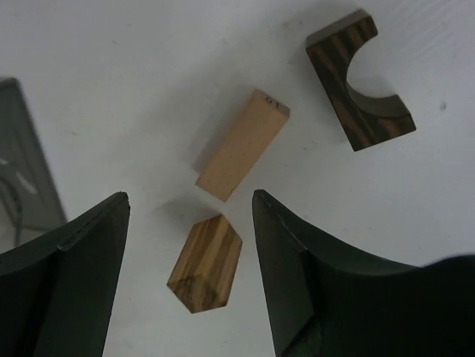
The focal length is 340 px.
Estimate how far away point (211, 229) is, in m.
0.242
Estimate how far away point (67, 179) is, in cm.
27.9
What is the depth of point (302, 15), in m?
0.175
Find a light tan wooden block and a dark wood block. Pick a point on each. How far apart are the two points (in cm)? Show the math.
Light tan wooden block: at (264, 116), depth ≈ 19.3 cm
Dark wood block: at (370, 121), depth ≈ 16.3 cm
Offset across the image ≈ 4.6 cm
Depth offset = 19.3 - 16.3 = 3.0 cm
Total distance = √(offset across the image² + depth offset²) = √(4.6² + 3.0²) = 5.5 cm
